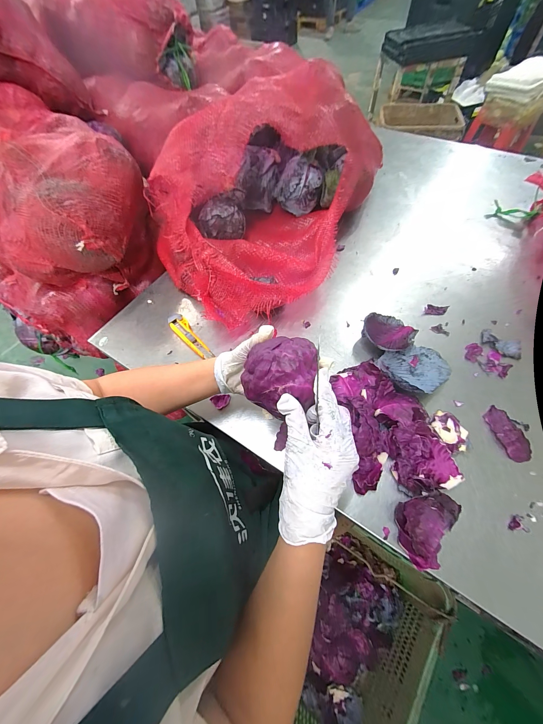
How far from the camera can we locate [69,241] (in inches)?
20.77

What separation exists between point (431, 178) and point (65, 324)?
3.881 ft

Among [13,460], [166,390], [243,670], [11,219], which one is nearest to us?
[13,460]

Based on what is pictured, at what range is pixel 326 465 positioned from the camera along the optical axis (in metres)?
0.24

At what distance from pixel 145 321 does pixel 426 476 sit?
2.188 ft

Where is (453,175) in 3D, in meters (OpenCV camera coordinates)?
(0.587, -0.592, 0.823)

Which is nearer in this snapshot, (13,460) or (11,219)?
(13,460)

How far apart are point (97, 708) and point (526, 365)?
28.49 inches

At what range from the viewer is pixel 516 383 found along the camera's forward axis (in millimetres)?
474

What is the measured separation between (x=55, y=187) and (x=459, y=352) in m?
0.88

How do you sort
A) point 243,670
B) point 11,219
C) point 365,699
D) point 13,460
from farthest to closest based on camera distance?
point 365,699 > point 11,219 > point 243,670 > point 13,460

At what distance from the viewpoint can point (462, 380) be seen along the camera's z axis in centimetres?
49.1

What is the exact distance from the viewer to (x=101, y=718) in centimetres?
12.6

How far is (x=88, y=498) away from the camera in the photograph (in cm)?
18.8

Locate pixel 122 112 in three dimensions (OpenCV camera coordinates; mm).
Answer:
(-494, -829, 906)

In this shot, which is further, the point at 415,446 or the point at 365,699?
the point at 365,699

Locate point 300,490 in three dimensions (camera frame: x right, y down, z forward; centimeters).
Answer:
(2.9, 12.8, 24.6)

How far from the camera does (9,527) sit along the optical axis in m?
0.15

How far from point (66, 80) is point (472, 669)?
223.4 cm

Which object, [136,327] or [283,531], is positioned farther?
[136,327]

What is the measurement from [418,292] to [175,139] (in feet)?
2.18

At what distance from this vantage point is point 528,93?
148.7 centimetres

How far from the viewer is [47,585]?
14.9 cm
